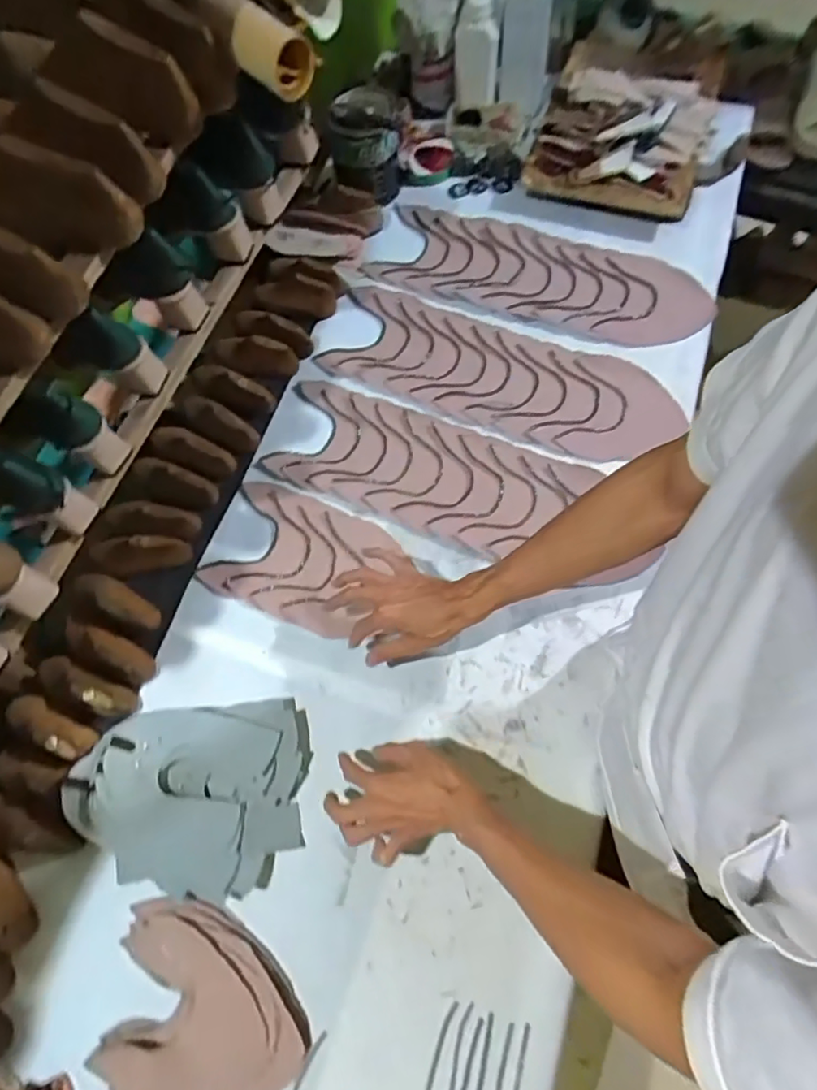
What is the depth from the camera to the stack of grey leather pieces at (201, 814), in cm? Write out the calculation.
Edges: (61, 808), (299, 809)
True size across the view ≈ 26.4 cm
Size in the image = √((299 − 61)² + (809 − 808)²) = 238 px
Focal length ≈ 580 px
Distance = focal length × true size / size in the image = 580 × 26.4 / 238 = 64.3 cm
